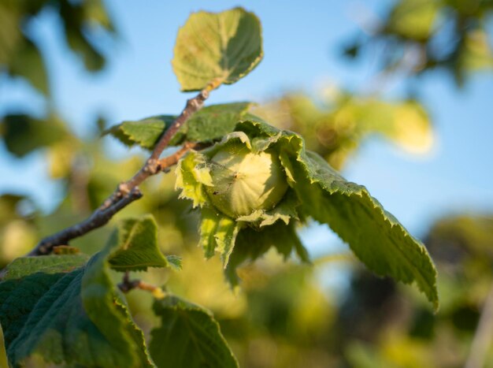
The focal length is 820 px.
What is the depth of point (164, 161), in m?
0.204
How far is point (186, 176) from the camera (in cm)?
19.0
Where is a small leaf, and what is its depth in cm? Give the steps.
Position in the image: (190, 131)
Edges: (105, 134), (243, 115)
Apparent span = √((243 − 105)² + (134 − 115)²) = 139 px
Actual span ≈ 3.6 cm
Depth = focal length × actual span / apparent span = 820 × 3.6 / 139 = 21.2 cm
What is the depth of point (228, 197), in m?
0.189
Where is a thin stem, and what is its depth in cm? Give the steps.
Position in the image: (131, 184)
Edges: (27, 254), (216, 86)
Apparent span = √((216 − 27)² + (254 − 86)²) = 253 px
Actual span ≈ 6.3 cm
Depth = focal length × actual span / apparent span = 820 × 6.3 / 253 = 20.4 cm
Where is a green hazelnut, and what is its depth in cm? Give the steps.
Position in the image: (246, 180)
Edges: (212, 179), (287, 182)
Apparent span = √((287 − 212)² + (182 − 179)²) = 75 px
Actual span ≈ 1.7 cm
Depth = focal length × actual span / apparent span = 820 × 1.7 / 75 = 18.6 cm
